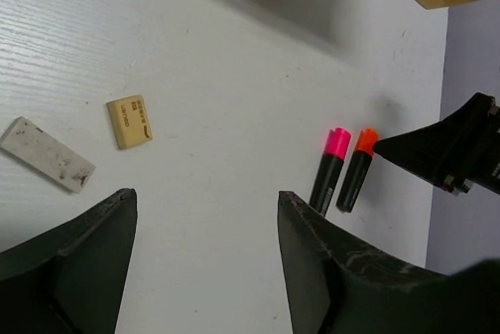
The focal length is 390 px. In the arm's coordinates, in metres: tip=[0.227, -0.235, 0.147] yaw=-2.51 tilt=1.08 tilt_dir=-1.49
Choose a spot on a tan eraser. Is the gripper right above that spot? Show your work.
Tan eraser: at (129, 116)
Spot straight below the gripper: (71, 176)
Offset right in the image ≈ 0.039 m
Offset up in the image ≈ 0.037 m
Image right, in the arm's axes = (cos(yaw), sin(yaw)) = (cos(-2.51), sin(-2.51)) = (-0.807, -0.590)
Image up, in the arm's axes = (-sin(yaw), cos(yaw)) = (0.590, -0.807)
Move = offset right × image right + offset up × image up = 0.039 × (-0.807, -0.590) + 0.037 × (0.590, -0.807) = (-0.010, -0.053) m
Target = tip + move = (0.227, -0.235) + (-0.010, -0.053) = (0.217, -0.288) m
Distance to move = √((-0.010)² + (-0.053)²) = 0.054 m
Lined up (within 0.02 m)? 0.054 ≥ 0.02, so no
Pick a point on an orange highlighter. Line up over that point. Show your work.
Orange highlighter: at (362, 155)
Spot straight below the gripper: (71, 176)
Offset right in the image ≈ 0.349 m
Offset up in the image ≈ 0.004 m
Image right, in the arm's axes = (cos(yaw), sin(yaw)) = (cos(-2.51), sin(-2.51)) = (-0.807, -0.590)
Image up, in the arm's axes = (-sin(yaw), cos(yaw)) = (0.590, -0.807)
Move = offset right × image right + offset up × image up = 0.349 × (-0.807, -0.590) + 0.004 × (0.590, -0.807) = (-0.279, -0.209) m
Target = tip + move = (0.227, -0.235) + (-0.279, -0.209) = (-0.052, -0.444) m
Distance to move = √((-0.279)² + (-0.209)²) = 0.349 m
Already lined up (within 0.02 m)? 0.349 ≥ 0.02, so no
